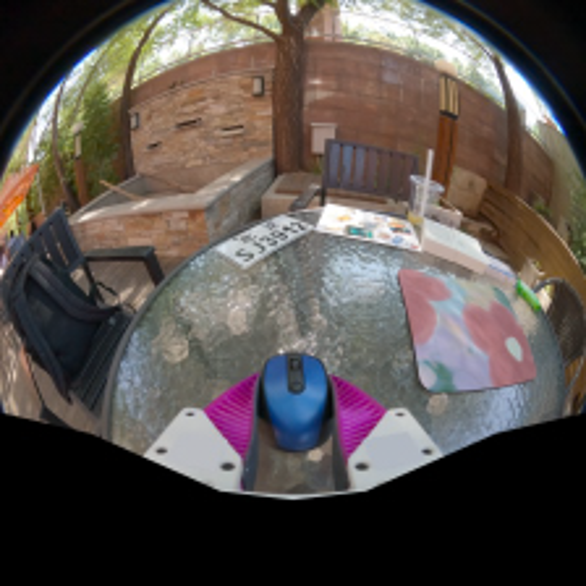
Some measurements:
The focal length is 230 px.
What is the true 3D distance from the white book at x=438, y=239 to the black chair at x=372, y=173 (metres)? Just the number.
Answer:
0.769
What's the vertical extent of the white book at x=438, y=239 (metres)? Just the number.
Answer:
0.028
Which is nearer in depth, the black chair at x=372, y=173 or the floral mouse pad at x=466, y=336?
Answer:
floral mouse pad
